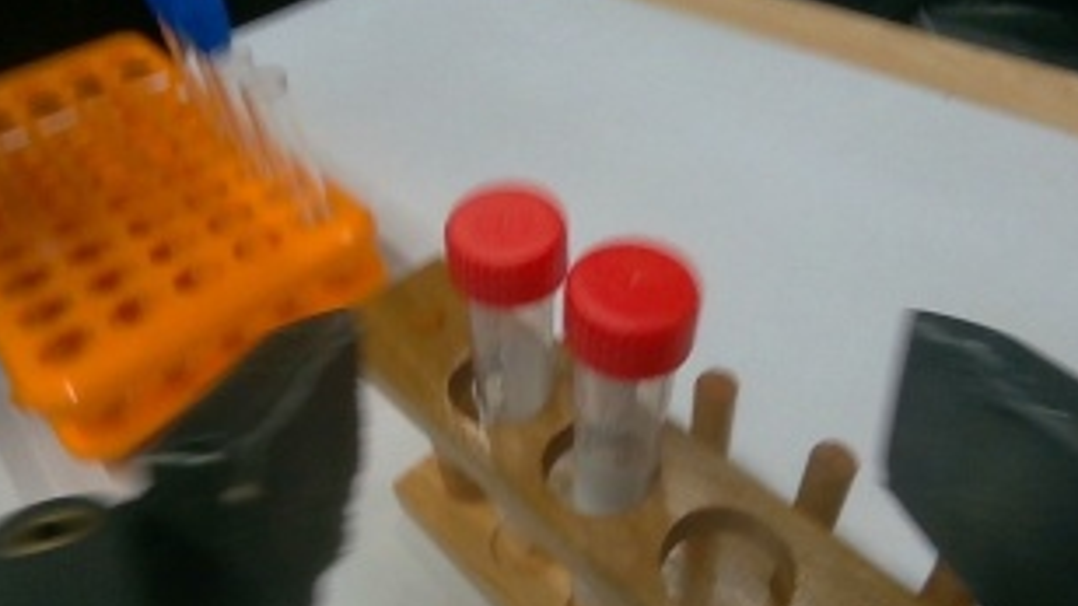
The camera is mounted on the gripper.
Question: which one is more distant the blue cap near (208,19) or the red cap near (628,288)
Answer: the blue cap

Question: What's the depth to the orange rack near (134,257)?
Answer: 26.7 cm

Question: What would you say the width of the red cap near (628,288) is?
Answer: 1.9 cm

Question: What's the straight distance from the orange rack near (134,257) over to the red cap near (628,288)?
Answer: 22.1 cm

